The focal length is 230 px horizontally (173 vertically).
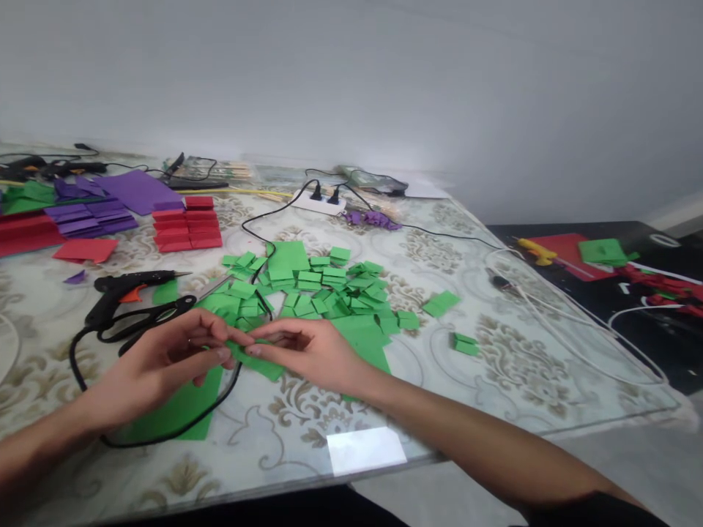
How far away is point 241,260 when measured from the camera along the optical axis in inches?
14.49

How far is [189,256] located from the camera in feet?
1.162

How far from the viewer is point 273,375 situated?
9.39 inches

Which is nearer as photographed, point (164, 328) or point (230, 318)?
point (164, 328)

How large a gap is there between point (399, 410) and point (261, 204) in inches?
21.06

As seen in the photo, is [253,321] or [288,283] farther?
[288,283]

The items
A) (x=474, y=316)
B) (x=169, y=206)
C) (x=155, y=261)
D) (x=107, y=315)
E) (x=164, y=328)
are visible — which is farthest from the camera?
(x=474, y=316)

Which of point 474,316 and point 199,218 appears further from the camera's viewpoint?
point 474,316

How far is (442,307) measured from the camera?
0.469 metres

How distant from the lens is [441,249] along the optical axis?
61.1cm

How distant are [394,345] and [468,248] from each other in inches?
15.85

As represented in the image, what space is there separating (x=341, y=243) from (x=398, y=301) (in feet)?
0.623

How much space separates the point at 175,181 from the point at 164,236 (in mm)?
252

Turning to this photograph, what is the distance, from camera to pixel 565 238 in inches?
38.90

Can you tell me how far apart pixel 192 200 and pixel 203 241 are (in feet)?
0.439

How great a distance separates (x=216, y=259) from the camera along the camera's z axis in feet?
1.205

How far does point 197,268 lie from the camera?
345 millimetres

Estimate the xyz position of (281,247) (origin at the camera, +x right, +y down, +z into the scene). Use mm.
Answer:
(-135, -41, 430)

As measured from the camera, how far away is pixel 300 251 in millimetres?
436

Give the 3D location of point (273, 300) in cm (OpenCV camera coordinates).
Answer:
(-12.5, 7.8, 35.5)

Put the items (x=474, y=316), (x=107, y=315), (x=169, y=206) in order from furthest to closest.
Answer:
(x=474, y=316) > (x=169, y=206) > (x=107, y=315)

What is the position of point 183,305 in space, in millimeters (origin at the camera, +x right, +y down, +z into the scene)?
(-239, 82, 289)

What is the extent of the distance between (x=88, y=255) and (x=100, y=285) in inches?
3.29
